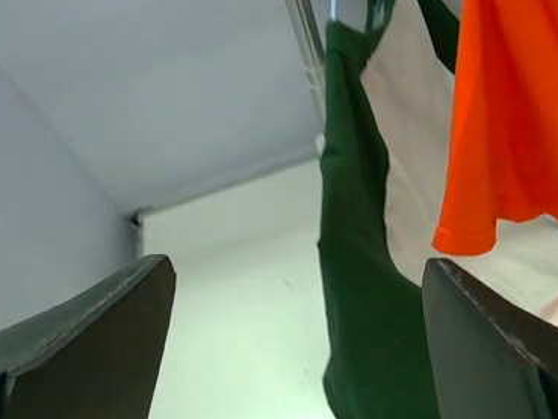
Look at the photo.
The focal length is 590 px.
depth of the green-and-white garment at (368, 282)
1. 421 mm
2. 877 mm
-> 1
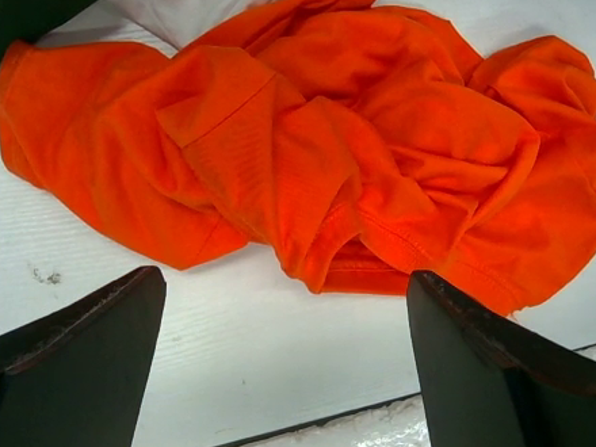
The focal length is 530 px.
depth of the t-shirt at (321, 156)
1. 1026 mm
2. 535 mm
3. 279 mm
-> 3
